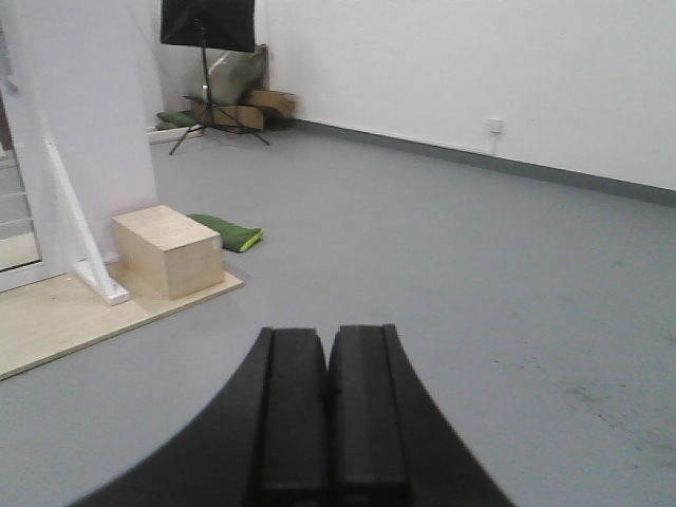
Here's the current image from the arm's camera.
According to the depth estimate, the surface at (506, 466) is 4.1 feet from the camera.
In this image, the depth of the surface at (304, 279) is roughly 7.1 feet.
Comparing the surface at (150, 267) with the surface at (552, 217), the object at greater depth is the surface at (552, 217).
